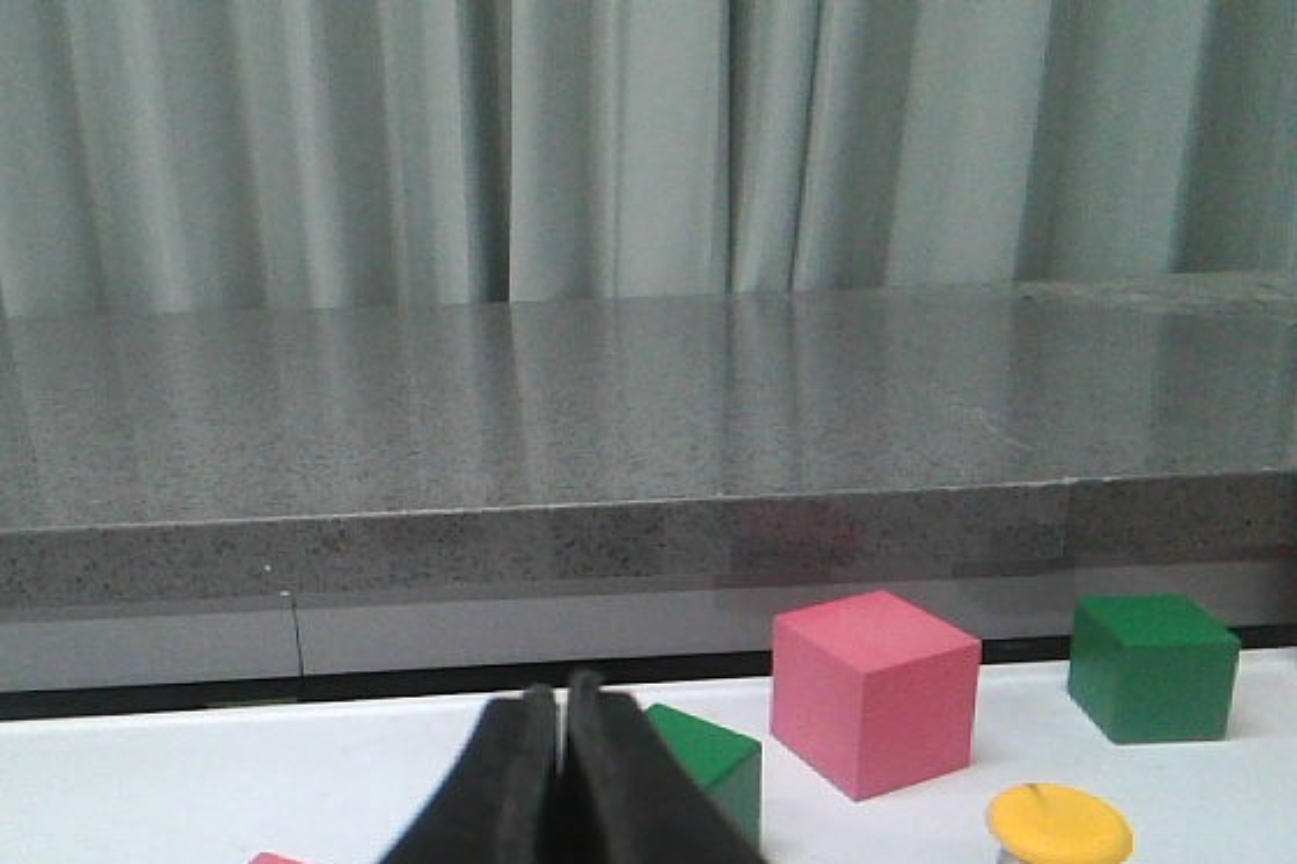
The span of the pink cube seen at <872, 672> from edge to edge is 8.0 cm.
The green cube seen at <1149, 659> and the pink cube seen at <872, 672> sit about 12.9 cm from each other.
